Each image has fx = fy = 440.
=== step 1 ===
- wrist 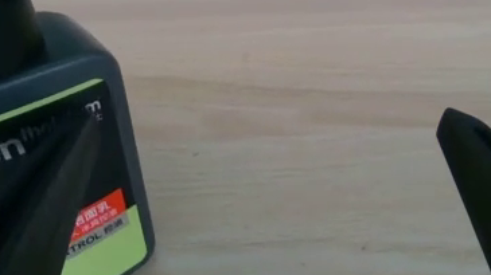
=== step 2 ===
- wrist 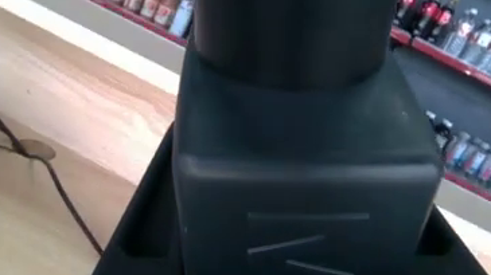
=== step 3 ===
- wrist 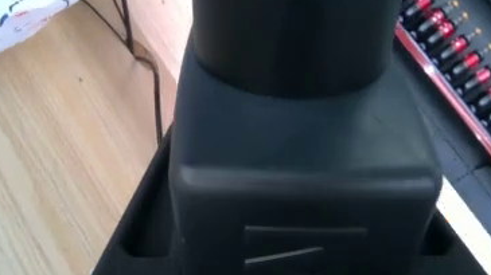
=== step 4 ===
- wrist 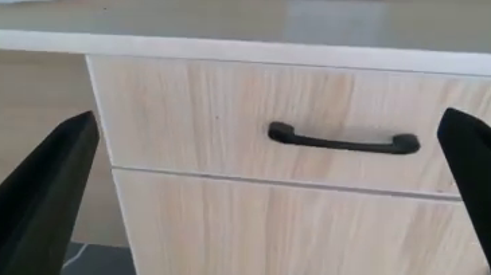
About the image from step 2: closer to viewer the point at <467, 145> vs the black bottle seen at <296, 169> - the black bottle seen at <296, 169>
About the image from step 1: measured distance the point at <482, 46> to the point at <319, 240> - 8.6 in
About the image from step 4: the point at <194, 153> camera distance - 16.1 in
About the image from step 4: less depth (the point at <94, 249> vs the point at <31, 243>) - the point at <31, 243>
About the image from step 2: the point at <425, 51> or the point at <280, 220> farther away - the point at <425, 51>
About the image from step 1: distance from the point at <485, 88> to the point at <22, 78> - 10.7 in
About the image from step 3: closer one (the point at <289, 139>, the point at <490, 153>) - the point at <289, 139>
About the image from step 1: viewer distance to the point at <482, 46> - 12.7 in
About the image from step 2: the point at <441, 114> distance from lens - 73.8 in
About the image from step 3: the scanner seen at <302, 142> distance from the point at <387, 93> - 0.7 in
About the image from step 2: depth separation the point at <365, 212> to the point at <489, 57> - 62.4 in
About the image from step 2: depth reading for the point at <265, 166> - 2.3 in
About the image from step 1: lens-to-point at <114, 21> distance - 13.3 in
